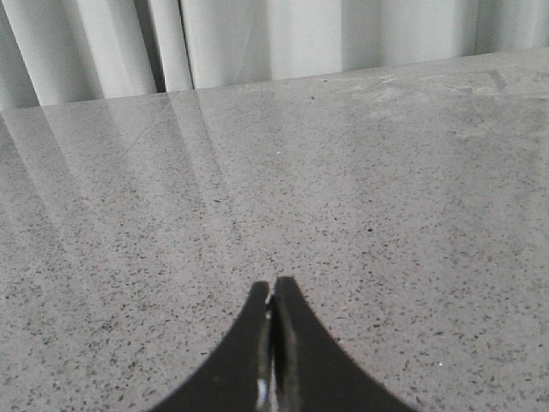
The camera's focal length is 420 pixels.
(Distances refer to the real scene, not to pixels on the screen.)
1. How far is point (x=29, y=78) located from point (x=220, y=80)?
31.7 centimeters
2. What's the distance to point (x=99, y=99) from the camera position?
67.2 centimeters
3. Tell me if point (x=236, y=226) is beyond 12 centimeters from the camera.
yes
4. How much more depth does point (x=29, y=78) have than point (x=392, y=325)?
48.8 centimeters
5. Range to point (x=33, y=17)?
62.7 centimeters
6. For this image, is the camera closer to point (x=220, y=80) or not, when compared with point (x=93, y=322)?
no
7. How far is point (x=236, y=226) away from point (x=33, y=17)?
54.1 centimeters
